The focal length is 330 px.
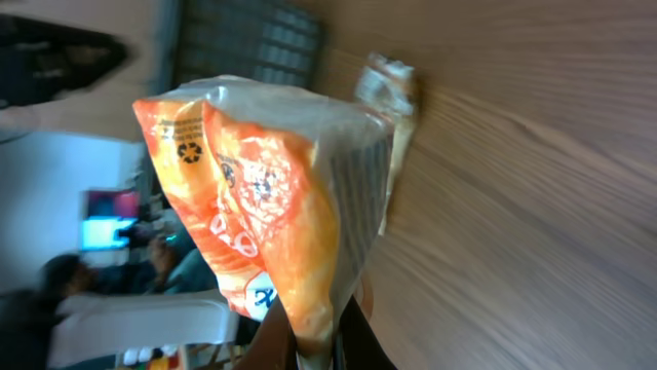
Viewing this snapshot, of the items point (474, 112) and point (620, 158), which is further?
point (474, 112)

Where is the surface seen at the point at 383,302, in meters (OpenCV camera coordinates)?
(0.078, 0.160, 0.447)

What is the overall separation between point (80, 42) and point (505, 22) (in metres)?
0.398

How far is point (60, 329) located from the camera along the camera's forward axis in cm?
34.1

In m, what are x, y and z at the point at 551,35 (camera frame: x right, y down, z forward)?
(0.202, -0.132, 0.295)

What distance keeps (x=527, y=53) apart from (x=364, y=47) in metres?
0.265

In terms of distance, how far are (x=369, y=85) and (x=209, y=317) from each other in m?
0.372

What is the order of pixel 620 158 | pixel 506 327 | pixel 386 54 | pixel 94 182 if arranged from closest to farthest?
1. pixel 620 158
2. pixel 506 327
3. pixel 386 54
4. pixel 94 182

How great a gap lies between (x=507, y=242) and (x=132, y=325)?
419 mm

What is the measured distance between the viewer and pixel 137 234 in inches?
91.26

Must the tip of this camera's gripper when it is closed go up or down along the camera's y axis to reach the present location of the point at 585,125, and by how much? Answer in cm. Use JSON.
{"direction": "up", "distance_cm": 8.1}

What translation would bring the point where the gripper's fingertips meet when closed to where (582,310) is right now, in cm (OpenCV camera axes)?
(20.2, 6.5, 16.4)

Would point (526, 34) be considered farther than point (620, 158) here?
Yes

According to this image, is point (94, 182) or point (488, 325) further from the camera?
point (94, 182)

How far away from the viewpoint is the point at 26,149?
9.185 feet

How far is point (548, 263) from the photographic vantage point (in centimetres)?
28.2

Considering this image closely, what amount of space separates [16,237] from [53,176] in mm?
629

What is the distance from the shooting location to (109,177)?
122.88 inches

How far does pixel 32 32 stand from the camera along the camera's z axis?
0.262m

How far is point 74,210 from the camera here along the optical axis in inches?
120.60

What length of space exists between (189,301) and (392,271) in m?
0.264

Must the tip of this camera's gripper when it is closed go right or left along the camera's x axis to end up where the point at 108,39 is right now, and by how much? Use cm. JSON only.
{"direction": "left", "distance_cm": 19.8}

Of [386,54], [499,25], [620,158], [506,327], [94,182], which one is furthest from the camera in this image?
[94,182]

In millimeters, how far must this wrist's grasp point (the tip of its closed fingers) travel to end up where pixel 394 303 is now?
366

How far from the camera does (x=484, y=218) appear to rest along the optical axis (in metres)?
0.335

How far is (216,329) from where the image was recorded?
0.435 meters

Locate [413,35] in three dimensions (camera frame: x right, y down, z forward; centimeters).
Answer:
(11.6, -19.6, 43.9)
